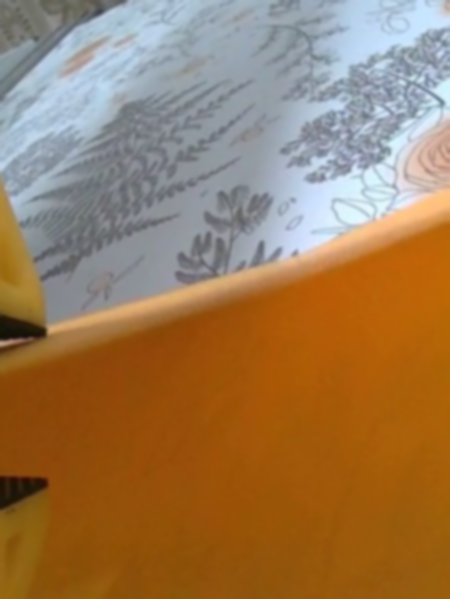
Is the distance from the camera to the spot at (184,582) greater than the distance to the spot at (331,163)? No.
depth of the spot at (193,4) 48.0 cm.
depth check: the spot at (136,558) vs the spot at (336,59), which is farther The spot at (336,59).
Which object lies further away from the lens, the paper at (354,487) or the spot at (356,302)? The spot at (356,302).
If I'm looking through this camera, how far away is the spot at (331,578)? 8.1 cm.
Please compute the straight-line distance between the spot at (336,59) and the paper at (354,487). 19.4 cm.
